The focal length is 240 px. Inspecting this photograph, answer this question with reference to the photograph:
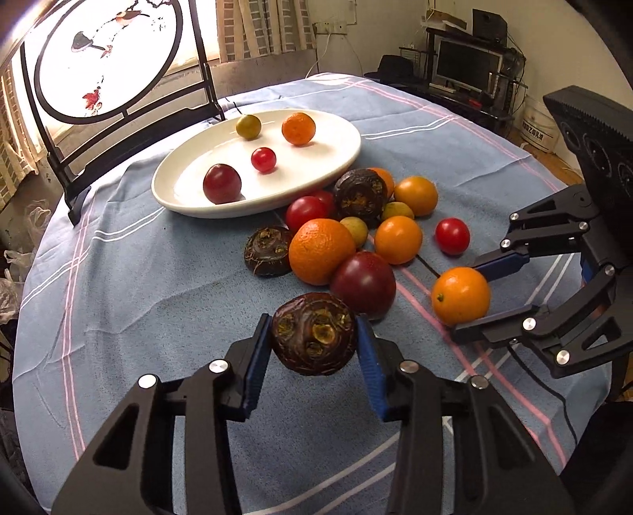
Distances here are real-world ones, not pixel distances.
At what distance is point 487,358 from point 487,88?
1521 mm

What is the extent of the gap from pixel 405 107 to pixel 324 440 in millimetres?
542

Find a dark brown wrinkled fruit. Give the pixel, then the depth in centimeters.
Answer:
[313,338], 10.3 centimeters

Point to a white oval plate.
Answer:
(340, 158)

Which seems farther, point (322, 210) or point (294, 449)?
point (322, 210)

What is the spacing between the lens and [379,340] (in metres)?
0.10

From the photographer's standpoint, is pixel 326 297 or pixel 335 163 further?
pixel 335 163

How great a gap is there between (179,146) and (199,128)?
0.604 feet

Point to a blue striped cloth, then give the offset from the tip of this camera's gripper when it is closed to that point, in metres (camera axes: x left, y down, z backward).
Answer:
(138, 277), offset (0.162, -0.019, -0.054)

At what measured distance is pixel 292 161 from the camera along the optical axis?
0.900 feet

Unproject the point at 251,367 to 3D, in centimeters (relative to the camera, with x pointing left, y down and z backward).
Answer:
(2.2, 3.9, -8.0)

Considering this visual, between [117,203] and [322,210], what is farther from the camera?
[117,203]

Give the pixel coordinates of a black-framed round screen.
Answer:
(106, 59)

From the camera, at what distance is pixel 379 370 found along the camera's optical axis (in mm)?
77

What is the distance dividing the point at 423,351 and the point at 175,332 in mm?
169

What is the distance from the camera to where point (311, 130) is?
28.7 cm

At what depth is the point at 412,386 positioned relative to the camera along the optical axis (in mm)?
67

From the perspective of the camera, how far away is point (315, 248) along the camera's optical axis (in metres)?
0.15

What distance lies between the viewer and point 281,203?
0.653ft

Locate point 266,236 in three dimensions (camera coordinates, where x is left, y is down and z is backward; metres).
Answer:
(0.034, -0.018, -0.177)

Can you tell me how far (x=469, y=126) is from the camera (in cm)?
33.5
